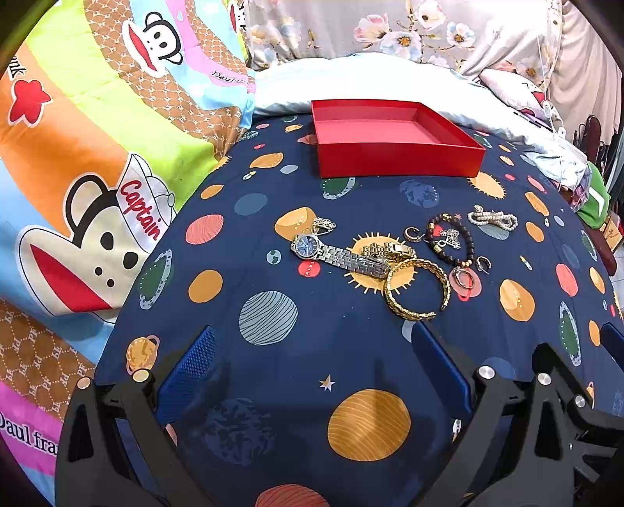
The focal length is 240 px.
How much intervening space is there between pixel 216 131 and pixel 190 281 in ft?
1.012

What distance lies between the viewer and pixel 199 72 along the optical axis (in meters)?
0.435

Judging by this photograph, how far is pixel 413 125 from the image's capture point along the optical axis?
42.3 cm

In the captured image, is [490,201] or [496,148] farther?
[496,148]

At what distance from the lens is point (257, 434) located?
0.122 meters

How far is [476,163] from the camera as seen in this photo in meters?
0.269

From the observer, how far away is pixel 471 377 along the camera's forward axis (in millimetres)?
63

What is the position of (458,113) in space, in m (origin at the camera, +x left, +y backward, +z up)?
(-0.353, -0.426, 0.338)

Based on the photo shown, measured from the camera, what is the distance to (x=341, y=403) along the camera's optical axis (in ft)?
0.442

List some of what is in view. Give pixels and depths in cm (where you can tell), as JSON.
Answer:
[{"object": "jewelry", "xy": [390, 257], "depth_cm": 20.4}, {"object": "box", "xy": [394, 137]}, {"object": "planet-print sheet", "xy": [273, 218], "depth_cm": 25.2}]

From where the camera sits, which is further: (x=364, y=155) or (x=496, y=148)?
(x=496, y=148)

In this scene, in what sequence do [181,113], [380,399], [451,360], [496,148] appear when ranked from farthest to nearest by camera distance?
[496,148] > [181,113] > [380,399] > [451,360]

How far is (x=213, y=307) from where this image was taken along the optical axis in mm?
186

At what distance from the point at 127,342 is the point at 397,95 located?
69.2 centimetres

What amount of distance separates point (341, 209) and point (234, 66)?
2.171 feet

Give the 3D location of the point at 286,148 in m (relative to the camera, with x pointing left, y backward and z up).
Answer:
(0.043, -0.368, 0.173)

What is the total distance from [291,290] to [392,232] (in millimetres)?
115

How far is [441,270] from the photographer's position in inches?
7.36
